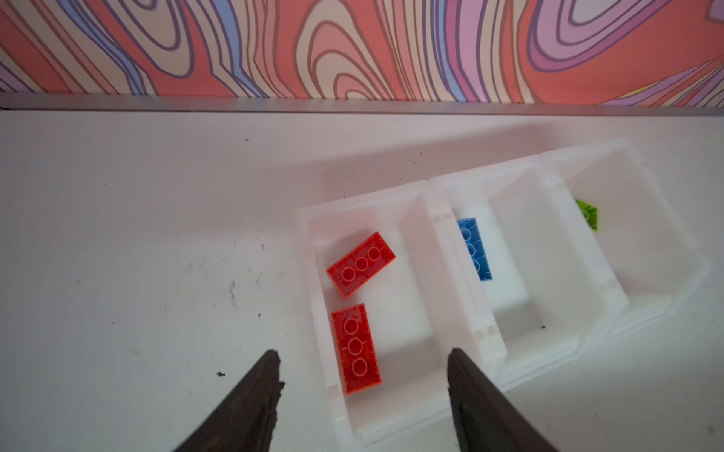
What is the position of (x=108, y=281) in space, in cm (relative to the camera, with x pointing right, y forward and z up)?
(-24.3, 24.1, -5.4)

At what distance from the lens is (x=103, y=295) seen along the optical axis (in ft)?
0.777

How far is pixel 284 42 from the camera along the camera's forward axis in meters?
0.291

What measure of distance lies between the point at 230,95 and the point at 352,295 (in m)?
0.297

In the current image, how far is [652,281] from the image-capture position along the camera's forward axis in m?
0.276

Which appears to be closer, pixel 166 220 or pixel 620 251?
pixel 166 220

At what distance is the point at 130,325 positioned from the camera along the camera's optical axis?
232 mm

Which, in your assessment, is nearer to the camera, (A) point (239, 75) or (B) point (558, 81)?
(A) point (239, 75)

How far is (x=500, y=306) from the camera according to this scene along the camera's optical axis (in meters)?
0.276

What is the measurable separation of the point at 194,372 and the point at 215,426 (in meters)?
0.216

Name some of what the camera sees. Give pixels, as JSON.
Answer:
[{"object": "blue lego", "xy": [474, 251]}, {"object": "lime green lego", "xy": [587, 215]}]

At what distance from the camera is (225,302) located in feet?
0.810

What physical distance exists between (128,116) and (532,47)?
50.5cm

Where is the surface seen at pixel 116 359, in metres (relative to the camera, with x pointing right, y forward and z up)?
(-0.218, 0.223, -0.113)

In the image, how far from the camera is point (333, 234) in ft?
0.821

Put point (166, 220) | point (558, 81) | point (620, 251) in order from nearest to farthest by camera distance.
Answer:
point (166, 220), point (620, 251), point (558, 81)

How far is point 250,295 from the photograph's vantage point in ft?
0.826

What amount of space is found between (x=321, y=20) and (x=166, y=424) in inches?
15.29
